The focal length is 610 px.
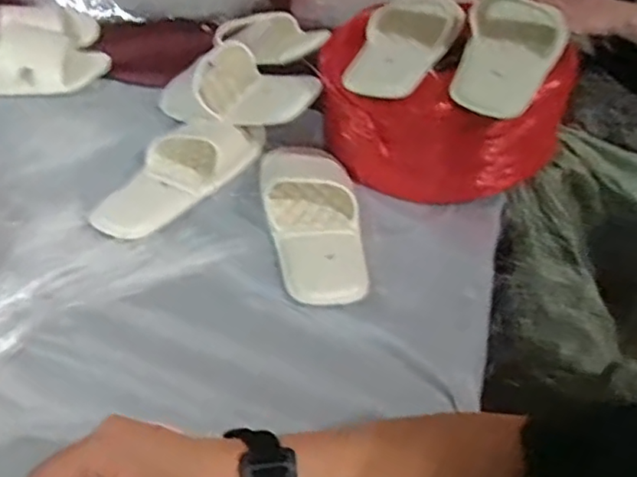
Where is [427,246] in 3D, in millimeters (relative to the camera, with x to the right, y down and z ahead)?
(115, 9, 640)

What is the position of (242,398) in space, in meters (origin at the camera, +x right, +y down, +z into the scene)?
(-0.065, 0.137, 0.525)

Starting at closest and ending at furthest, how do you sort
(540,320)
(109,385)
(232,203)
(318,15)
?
(109,385) → (232,203) → (540,320) → (318,15)

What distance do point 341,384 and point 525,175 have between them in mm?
351

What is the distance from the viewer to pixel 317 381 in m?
0.530

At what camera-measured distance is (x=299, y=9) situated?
1039 mm

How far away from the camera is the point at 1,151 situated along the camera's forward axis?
732 mm

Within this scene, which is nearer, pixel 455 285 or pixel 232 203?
pixel 455 285

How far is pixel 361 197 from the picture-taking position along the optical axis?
0.675 m

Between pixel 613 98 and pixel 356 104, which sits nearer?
pixel 356 104

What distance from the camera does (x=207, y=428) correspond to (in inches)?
20.12

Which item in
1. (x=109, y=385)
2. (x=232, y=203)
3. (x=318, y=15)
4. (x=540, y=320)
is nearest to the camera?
(x=109, y=385)

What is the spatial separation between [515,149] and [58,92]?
2.047 ft

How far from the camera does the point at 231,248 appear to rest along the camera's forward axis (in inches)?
25.20

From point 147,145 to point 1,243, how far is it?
19.5cm

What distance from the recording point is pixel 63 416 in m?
0.499

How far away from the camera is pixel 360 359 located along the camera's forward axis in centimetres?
53.6

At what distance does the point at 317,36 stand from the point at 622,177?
0.457m

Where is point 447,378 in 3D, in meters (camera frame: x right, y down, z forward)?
(0.111, 0.121, 0.527)

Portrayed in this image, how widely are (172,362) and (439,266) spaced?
275 mm

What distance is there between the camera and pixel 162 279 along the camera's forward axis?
0.606 m

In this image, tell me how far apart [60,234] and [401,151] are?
1.222 ft

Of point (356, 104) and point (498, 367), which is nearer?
point (356, 104)
